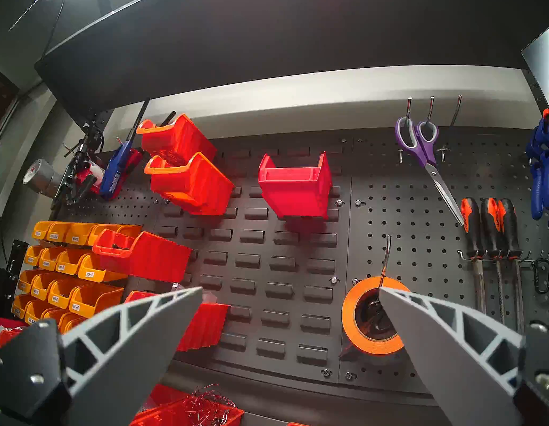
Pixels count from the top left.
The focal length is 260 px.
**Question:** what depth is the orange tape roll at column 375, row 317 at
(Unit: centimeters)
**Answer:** The orange tape roll at column 375, row 317 sits about 37.3 centimeters away.

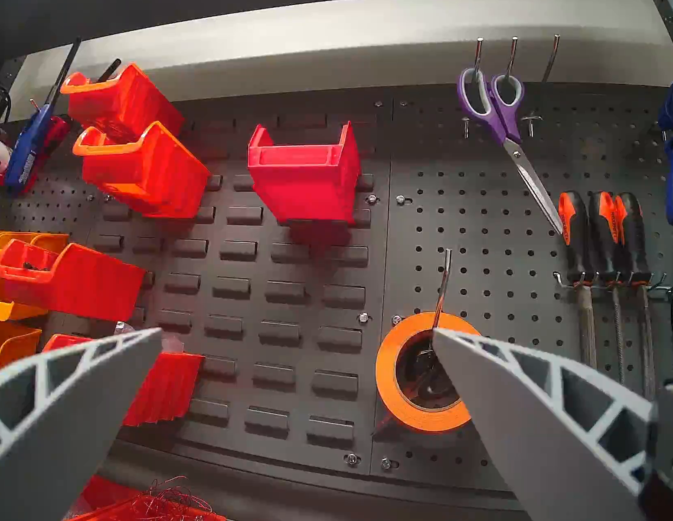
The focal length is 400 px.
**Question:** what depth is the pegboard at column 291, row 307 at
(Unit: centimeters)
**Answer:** The pegboard at column 291, row 307 sits about 48.6 centimeters away.

